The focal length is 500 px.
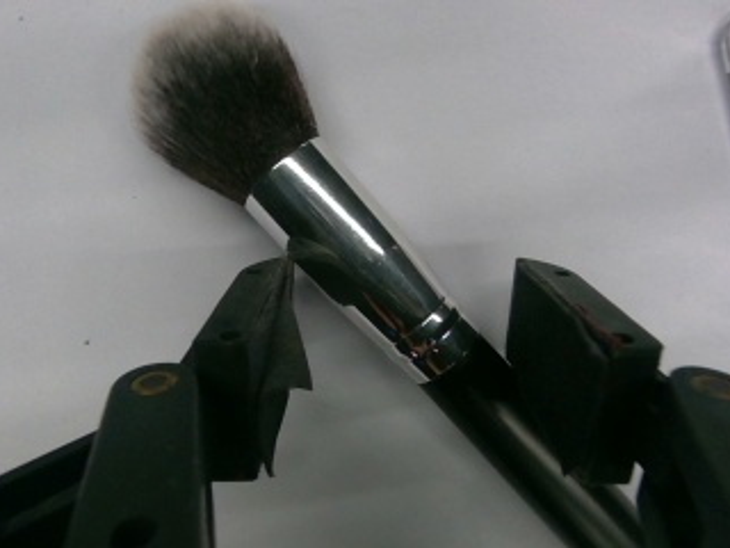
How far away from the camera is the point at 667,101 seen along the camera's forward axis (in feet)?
0.375

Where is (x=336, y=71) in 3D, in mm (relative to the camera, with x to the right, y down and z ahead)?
(-6, -45, 111)

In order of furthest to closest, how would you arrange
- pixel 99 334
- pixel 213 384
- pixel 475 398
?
pixel 99 334, pixel 475 398, pixel 213 384

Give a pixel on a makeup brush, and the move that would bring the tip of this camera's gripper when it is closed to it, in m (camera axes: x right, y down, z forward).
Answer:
(327, 240), offset (-0.014, -0.014, -0.020)

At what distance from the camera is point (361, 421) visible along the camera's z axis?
111 millimetres

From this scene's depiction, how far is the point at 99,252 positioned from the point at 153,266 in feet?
0.041

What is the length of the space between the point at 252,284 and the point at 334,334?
33 mm

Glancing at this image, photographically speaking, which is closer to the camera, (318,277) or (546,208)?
(318,277)

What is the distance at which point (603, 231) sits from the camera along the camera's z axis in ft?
0.373

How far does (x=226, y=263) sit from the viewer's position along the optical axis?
110 millimetres

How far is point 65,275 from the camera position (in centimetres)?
10.8

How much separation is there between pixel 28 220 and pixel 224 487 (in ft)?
0.243

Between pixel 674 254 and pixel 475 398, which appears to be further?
pixel 674 254

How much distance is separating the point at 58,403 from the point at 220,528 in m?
0.046

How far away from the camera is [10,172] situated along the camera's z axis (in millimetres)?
108

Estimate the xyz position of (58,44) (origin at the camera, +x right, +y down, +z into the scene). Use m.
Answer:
(-0.069, -0.051, 0.109)

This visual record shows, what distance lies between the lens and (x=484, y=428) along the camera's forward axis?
0.286 feet

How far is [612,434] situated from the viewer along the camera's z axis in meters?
0.069
